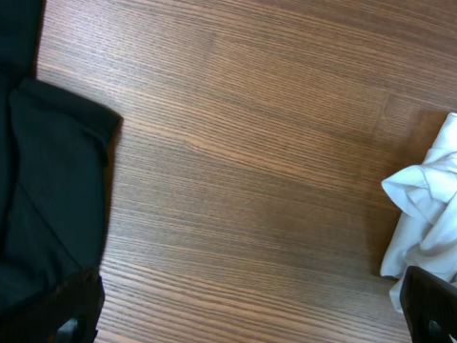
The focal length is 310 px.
<question>If the hand keeps moving straight where it points, how far until the fingertips are level with the black garment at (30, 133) in mm? Use a full sentence.</question>
<answer>The axial distance from the jaws to the black garment is 163 millimeters.</answer>
<question>Which side would I find the black garment on relative to my fingers, left or right? Use a full sentence.</question>
<answer>From the hand's current position, the black garment is to the left.</answer>
